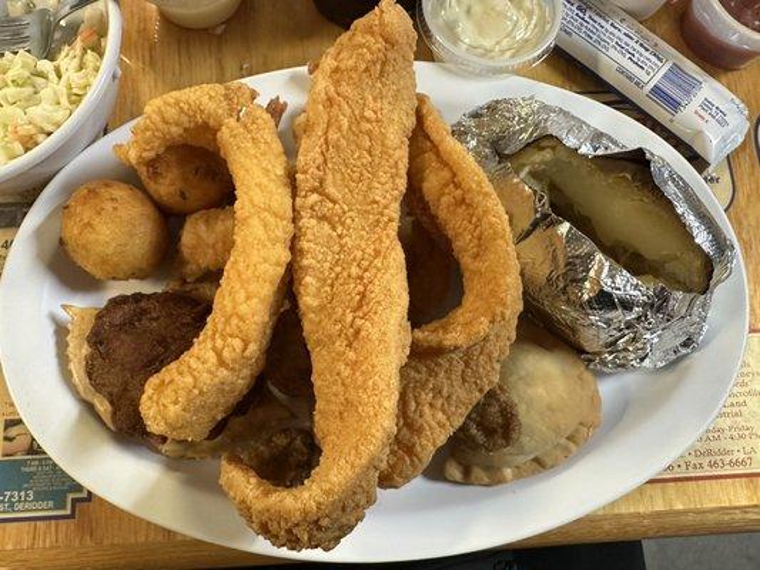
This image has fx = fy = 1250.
As far as I can tell, the hush puppy located at (113,231) is 50.6 centimeters from the camera.
The distance from the fried seafood piece located at (481,309) to the hush puppy located at (113,231) is 15.3 centimeters.
Going straight from the foil wrapping located at (581,265) to the spot at pixel (720,148) covers 11.5 centimeters.
The camera depth at the spot at pixel (101,174) is 52.8 centimeters.
From the camera's viewpoint, the closer of the fried seafood piece located at (481,309) and the spot at pixel (706,137) is the fried seafood piece located at (481,309).
From the lens, the foil wrapping is about 48.9 centimeters away.
